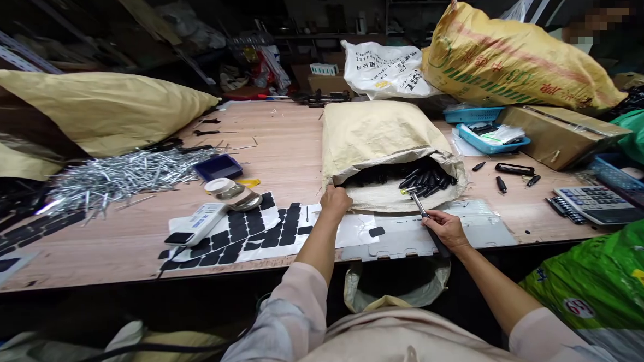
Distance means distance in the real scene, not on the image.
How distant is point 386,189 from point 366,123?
0.984 ft

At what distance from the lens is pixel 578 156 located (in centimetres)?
30.2

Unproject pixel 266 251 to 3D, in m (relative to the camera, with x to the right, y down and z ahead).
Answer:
(-0.124, 0.226, 0.501)

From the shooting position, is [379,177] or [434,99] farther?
[434,99]

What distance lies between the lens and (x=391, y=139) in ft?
1.738

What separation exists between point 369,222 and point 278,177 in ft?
1.279

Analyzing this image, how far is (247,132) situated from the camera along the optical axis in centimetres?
97.5

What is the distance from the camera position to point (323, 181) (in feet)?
1.876

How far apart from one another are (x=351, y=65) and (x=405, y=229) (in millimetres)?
1091

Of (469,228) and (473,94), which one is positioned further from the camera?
(473,94)

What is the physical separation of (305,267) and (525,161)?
0.796 meters

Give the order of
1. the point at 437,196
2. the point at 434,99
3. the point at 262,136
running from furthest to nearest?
the point at 262,136, the point at 434,99, the point at 437,196

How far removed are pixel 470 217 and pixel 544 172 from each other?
0.397 meters

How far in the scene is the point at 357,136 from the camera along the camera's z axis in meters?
0.561

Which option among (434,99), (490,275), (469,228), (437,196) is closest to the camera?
(490,275)

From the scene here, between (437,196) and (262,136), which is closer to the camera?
(437,196)

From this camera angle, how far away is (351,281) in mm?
436

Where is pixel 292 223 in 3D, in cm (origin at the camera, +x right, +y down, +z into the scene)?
(-7.2, 15.4, 53.9)

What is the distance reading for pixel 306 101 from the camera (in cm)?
107.8

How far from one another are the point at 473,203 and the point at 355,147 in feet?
1.403

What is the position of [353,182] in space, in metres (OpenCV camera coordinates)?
(0.098, 0.007, 0.559)

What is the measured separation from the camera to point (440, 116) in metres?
0.708

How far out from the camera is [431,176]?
1.560 feet
